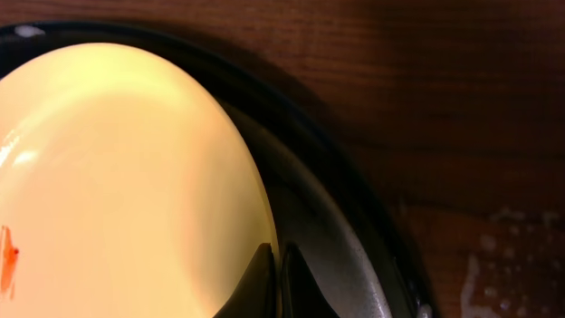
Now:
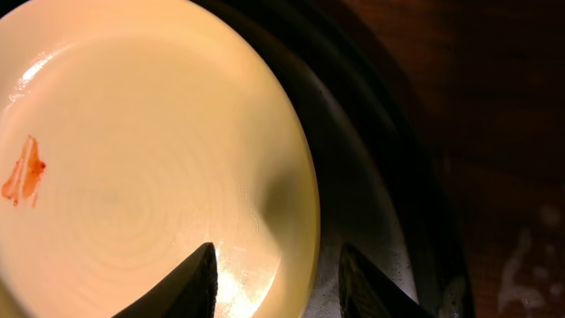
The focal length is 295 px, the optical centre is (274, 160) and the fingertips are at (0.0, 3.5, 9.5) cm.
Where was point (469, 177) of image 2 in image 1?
[422, 218]
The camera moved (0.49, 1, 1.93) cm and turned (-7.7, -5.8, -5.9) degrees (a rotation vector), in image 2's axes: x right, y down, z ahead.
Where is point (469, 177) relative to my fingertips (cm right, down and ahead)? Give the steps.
Match in image 1: (422, 218)
Lens distortion: small
Corrected for the turn = (422, 218) rotated by (7.7, 5.8, 5.9) degrees = (453, 197)
Parallax in y = 197 - 177 = 20 px
Pixels from centre = 197 - 160 = 37 px
Depth = (focal length × move down - pixels from centre × move ahead) / parallax = (295 × 1 - 37 × 1.93) / 20 = (295 - 71.41) / 20 = 223.59 / 20 = 11.2 cm
Right of the camera = (x - centre x) × depth / focal length = (469 - 274) × 11.2 / 295 = 7.4 cm
Down from the camera = (y - centre y) × depth / focal length = (177 - 160) × 11.2 / 295 = 0.6 cm
From the fingertips = (right, down, depth) - fingertips = (7.4, 0.6, 11.2) - (0.0, 3.5, 9.5) = (7.4, -2.9, 1.7) cm
Is that point where the fingertips would close? no
